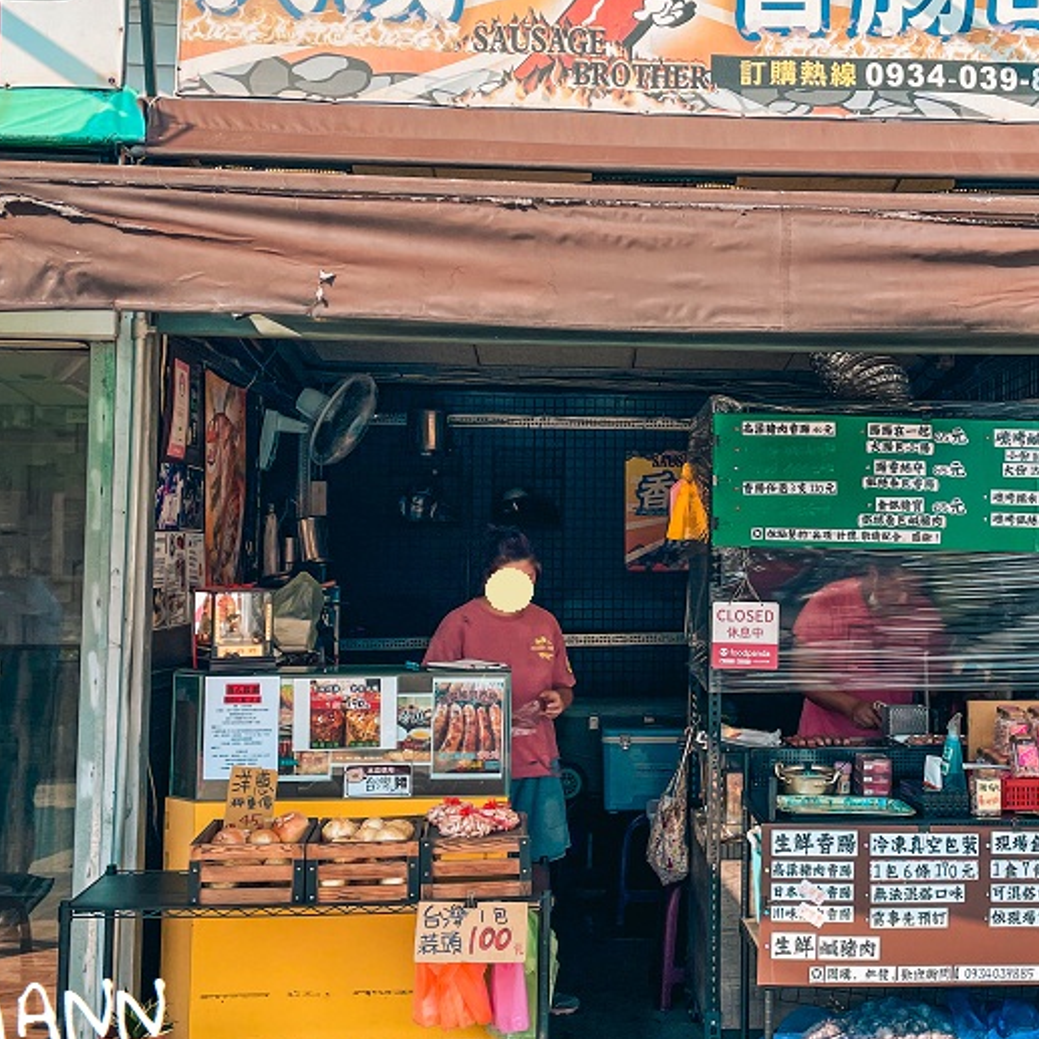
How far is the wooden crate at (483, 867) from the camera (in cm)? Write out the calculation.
Edge pixels: (425, 865), (529, 862)
Actual size: about 36.0 cm
Size in pixels = sqrt((529 - 425)^2 + (865 - 862)^2) = 104 px
Focal length: about 1340 px
Distance = focal length * actual size / size in pixels = 1340 * 36.0 / 104 = 463.8 cm
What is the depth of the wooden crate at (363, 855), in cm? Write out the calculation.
Edge pixels: (306, 858), (419, 858)
Actual size: about 38.5 cm
Size in pixels = 419 - 306 = 113 px
Distance = focal length * actual size / size in pixels = 1340 * 38.5 / 113 = 456.5 cm
